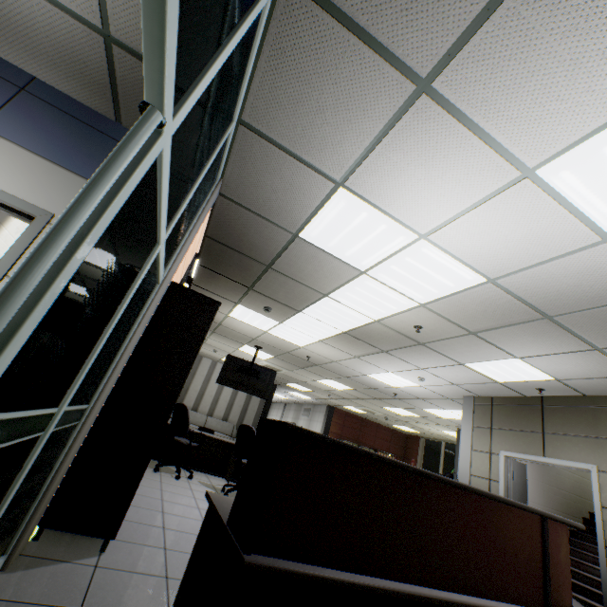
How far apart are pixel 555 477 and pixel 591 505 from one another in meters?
1.52

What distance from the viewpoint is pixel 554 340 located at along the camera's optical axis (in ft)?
13.1

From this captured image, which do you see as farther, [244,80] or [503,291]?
[503,291]

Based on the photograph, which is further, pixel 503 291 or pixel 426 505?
pixel 503 291

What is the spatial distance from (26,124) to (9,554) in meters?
3.12

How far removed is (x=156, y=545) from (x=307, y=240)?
3.35m

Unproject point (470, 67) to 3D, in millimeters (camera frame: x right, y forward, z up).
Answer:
(957, 1735, 1348)

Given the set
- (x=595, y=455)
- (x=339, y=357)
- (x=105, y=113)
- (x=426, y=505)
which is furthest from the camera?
(x=339, y=357)

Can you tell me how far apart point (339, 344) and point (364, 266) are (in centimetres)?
321

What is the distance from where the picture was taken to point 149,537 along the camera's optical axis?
2824 mm

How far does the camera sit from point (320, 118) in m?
2.25

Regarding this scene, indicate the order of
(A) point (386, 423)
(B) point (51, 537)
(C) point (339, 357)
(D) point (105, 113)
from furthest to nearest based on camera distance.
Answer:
(A) point (386, 423) > (C) point (339, 357) > (D) point (105, 113) > (B) point (51, 537)

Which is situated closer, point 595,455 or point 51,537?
point 51,537

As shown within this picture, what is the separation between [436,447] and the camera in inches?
584

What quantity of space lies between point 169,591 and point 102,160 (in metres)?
3.44

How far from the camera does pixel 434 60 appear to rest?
175 cm

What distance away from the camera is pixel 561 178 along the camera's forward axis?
2137 millimetres

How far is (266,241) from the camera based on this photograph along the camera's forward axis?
3.90 m

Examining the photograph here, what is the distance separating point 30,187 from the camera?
2.42 m

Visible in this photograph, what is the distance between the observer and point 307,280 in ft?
14.7

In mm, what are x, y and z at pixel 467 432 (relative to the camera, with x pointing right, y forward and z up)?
(3714, 6891, -2918)

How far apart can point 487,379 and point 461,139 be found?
5310mm

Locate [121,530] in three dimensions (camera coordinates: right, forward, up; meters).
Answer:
(-1.66, 2.78, -2.08)
